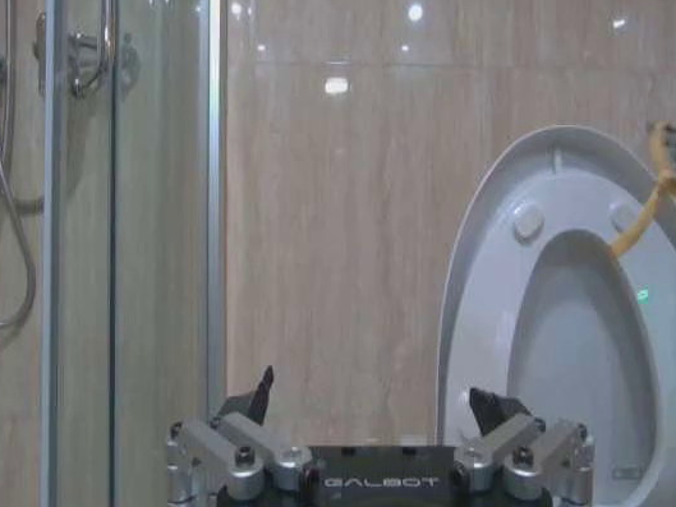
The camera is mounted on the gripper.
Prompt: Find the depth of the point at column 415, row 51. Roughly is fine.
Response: 0.95 m

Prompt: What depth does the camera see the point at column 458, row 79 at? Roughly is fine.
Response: 0.95 m

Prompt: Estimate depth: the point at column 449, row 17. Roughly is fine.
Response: 0.95 m

